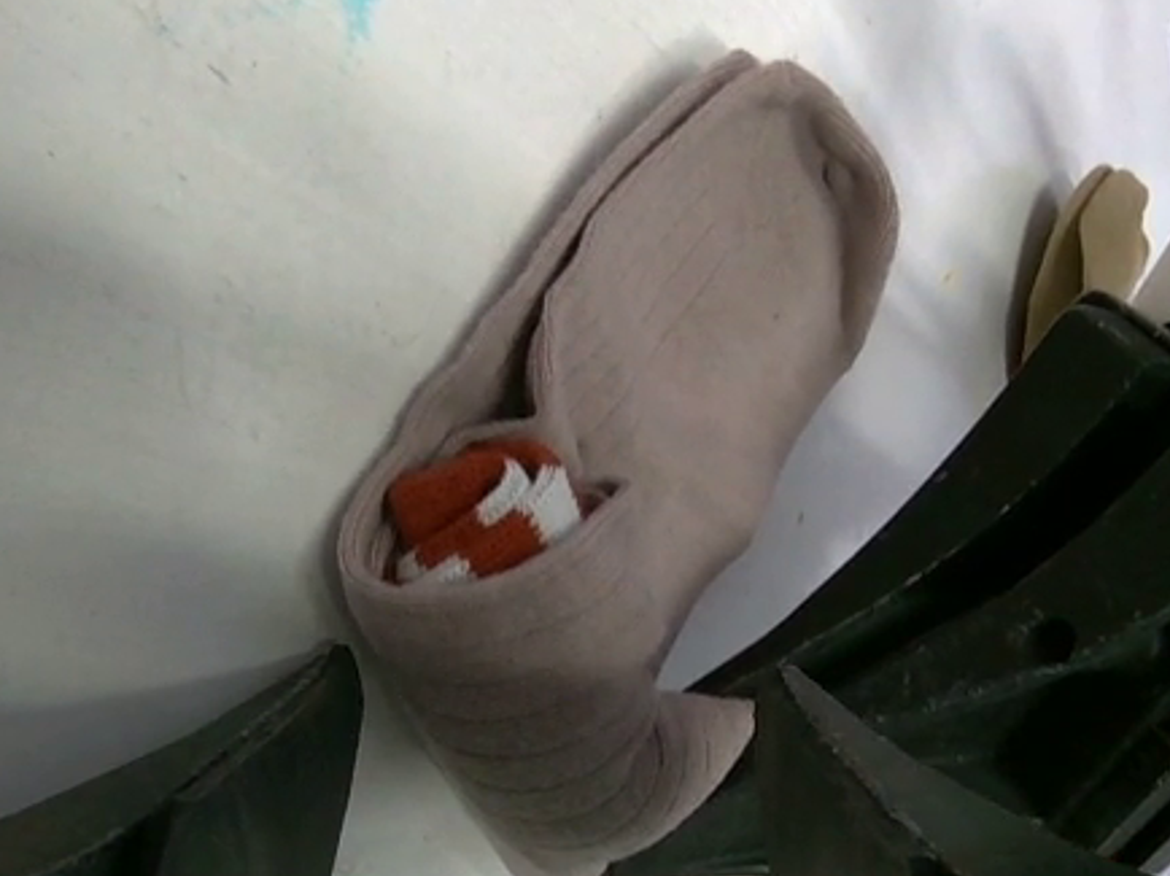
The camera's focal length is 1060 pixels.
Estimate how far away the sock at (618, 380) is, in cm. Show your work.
Real size ≈ 13.1 cm
Edge pixels: (488, 831), (709, 67)
Size in the image = √((709 - 488)² + (831 - 67)²) = 795 px
Distance = focal length × real size / size in the image = 1060 × 13.1 / 795 = 17.5 cm
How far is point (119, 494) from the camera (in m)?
0.120
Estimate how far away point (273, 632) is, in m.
0.142
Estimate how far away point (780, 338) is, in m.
0.213
